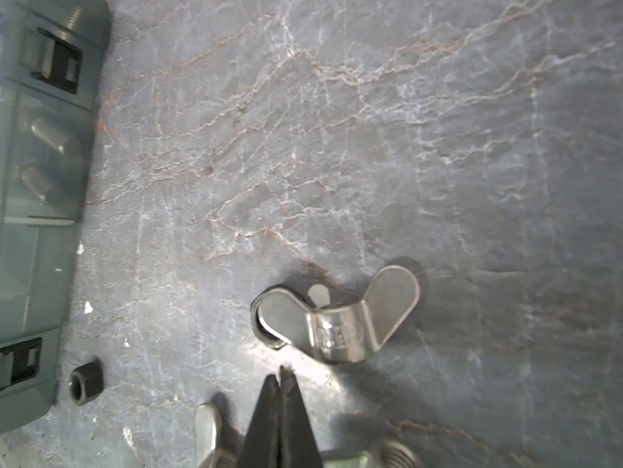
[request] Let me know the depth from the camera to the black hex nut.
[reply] About 7 in
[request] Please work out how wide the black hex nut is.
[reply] About 1 in
